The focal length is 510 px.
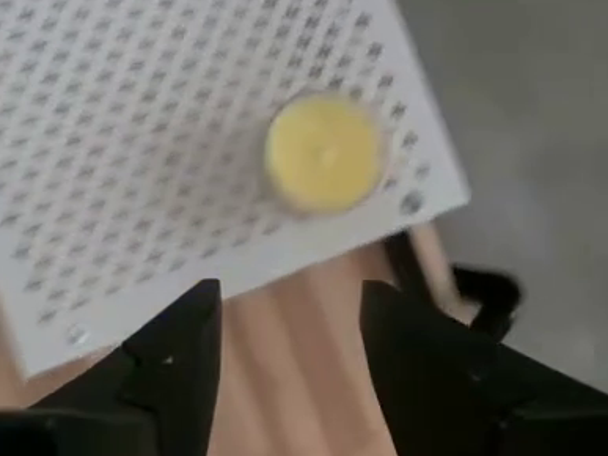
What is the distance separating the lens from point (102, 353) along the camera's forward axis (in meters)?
0.23

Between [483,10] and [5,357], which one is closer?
[5,357]

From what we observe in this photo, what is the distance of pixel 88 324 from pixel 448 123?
1259 millimetres

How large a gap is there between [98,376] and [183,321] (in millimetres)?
21

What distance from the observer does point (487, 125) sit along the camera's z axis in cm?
137.7

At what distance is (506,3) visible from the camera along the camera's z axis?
4.599 feet

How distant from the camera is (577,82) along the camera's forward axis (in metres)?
1.44

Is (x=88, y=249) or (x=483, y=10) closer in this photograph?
(x=88, y=249)

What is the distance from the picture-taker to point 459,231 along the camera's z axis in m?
1.36

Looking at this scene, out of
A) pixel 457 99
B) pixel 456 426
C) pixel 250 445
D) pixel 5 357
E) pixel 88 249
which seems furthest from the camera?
pixel 457 99

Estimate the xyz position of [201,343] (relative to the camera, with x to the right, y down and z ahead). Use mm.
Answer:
(-16, 18, 79)

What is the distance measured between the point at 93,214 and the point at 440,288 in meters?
0.28

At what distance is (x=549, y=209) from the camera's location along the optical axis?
4.637ft

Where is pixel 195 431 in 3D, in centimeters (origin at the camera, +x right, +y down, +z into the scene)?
(-1.7, 3.1, 7.7)

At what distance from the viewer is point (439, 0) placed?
4.452ft

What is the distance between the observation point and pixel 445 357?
74 mm

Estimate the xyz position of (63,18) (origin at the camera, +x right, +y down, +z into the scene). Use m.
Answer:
(-0.112, -0.098, 0.223)

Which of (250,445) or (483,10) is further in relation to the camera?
(483,10)

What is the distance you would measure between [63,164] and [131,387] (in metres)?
0.19

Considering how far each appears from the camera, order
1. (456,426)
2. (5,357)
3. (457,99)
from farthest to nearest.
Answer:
1. (457,99)
2. (5,357)
3. (456,426)

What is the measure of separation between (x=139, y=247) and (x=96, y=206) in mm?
27

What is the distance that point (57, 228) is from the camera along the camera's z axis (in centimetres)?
22.3

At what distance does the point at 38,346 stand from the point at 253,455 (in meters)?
0.24
